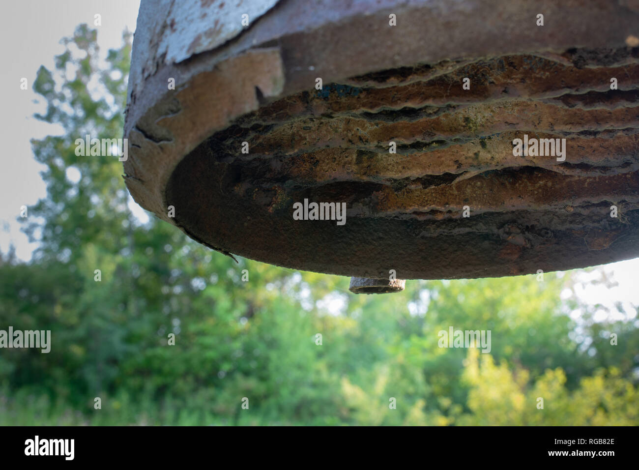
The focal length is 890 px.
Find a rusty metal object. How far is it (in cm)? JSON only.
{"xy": [376, 285], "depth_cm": 62.1}
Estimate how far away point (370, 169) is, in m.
0.583
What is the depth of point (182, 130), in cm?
45.7
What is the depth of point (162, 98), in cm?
45.8
